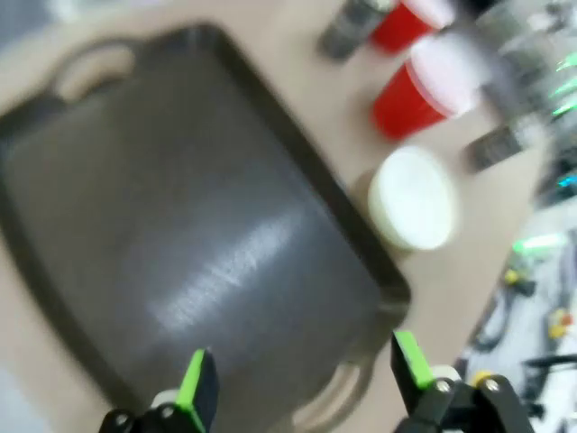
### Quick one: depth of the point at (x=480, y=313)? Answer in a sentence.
The range from the camera to the point at (x=480, y=313) is 41.7 cm.

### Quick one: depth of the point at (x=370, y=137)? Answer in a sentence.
The range from the camera to the point at (x=370, y=137) is 41.1 cm.

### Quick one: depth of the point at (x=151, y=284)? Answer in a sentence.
The range from the camera to the point at (x=151, y=284) is 25.3 cm.

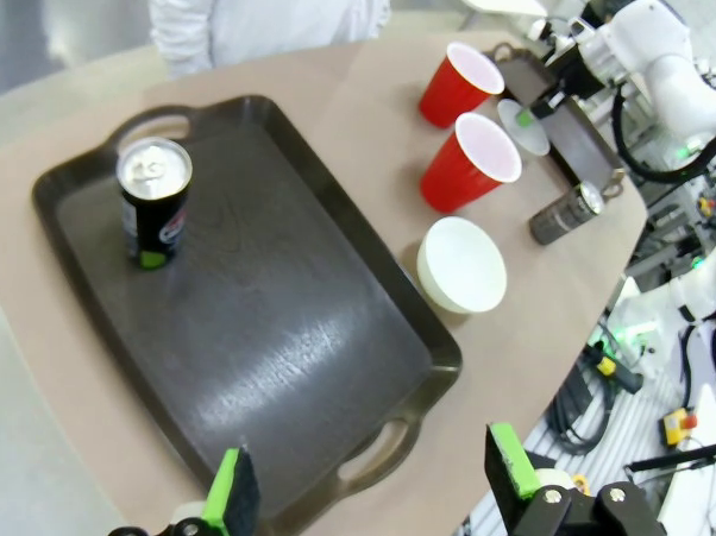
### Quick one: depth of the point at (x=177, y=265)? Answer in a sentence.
The range from the camera to the point at (x=177, y=265) is 37.2 cm.

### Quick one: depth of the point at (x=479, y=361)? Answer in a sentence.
The range from the camera to the point at (x=479, y=361) is 50.0 cm.

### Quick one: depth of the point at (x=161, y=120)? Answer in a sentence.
The range from the camera to the point at (x=161, y=120) is 40.9 cm.

